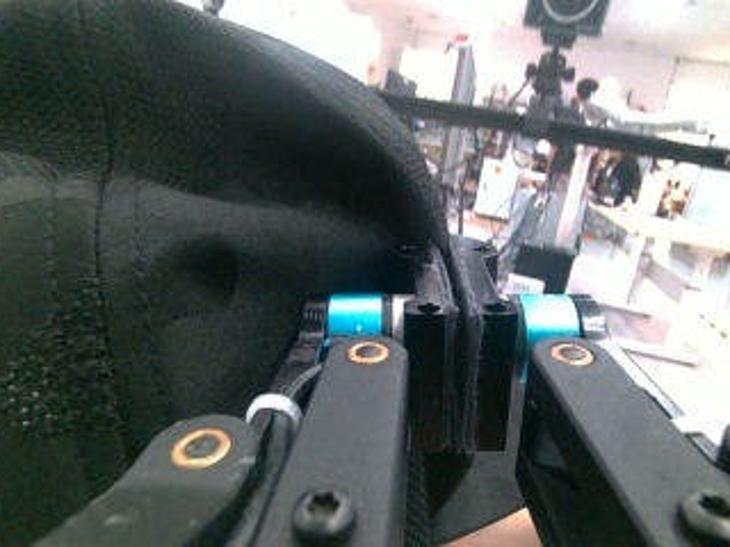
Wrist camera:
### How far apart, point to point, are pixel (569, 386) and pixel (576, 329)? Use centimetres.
About 2.5cm.

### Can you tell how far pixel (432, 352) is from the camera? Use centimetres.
About 8.9cm.

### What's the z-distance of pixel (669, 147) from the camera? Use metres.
About 0.927m.

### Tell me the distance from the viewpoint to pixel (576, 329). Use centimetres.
About 8.8cm.

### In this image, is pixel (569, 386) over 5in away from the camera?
No.

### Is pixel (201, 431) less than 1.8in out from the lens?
No.

